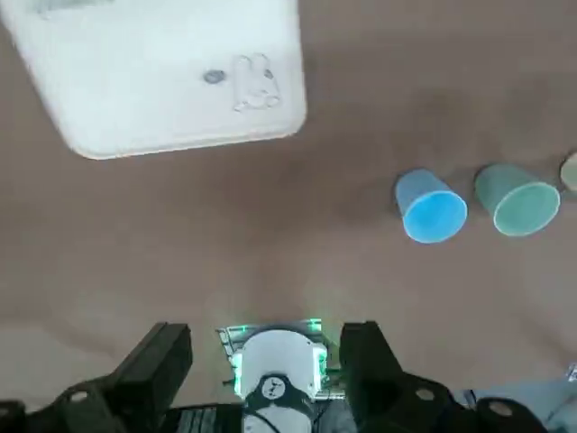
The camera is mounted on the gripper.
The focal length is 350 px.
To correct an aim that landed on the green cup near 521,203 when the sky blue cup near 434,211 was the target, which way in the image should it move, left or right? Return JSON.
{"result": "left"}
To approach the green cup near 521,203 from the side facing the sky blue cup near 434,211, do I come in from the right or left, in the camera view? Return JSON.
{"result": "left"}
